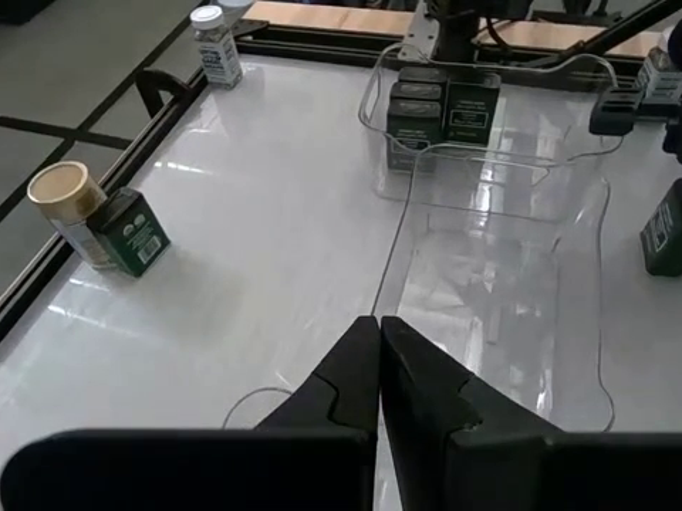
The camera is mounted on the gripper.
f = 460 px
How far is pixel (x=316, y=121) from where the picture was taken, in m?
0.649 m

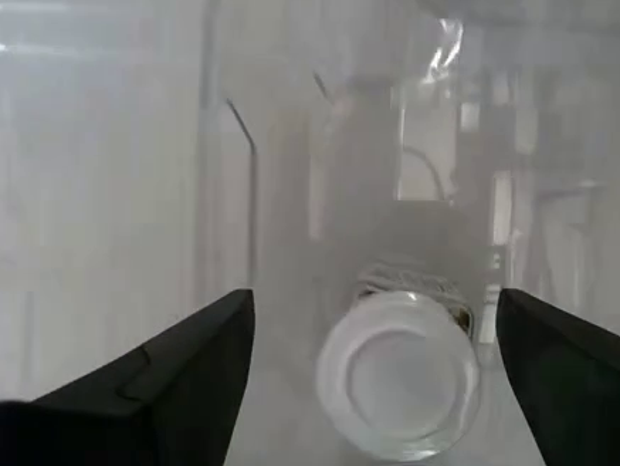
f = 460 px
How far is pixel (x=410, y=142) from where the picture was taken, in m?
0.226 m

